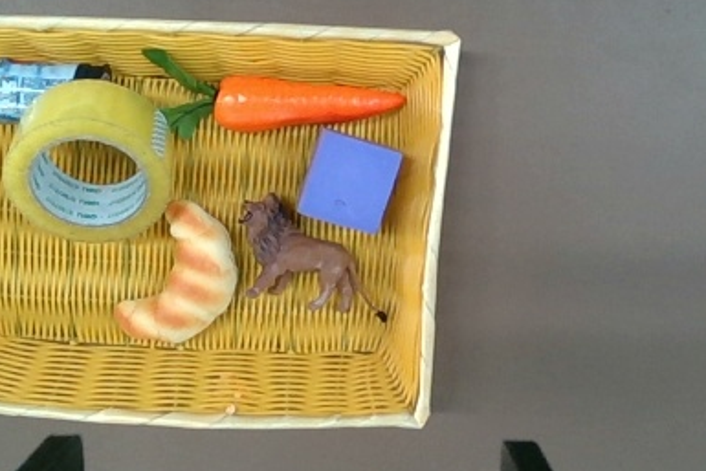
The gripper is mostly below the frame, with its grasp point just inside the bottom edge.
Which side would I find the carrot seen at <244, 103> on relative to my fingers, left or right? left
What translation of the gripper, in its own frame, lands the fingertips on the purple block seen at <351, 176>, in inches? 0.7 in right; 1.4 in up; 13.7 in forward
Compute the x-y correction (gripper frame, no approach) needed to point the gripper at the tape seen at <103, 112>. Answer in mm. 147 mm left; 81 mm up
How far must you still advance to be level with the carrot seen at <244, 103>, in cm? 37.1 cm
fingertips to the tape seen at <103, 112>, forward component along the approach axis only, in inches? 12.5 in
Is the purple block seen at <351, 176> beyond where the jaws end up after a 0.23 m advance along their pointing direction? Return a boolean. true
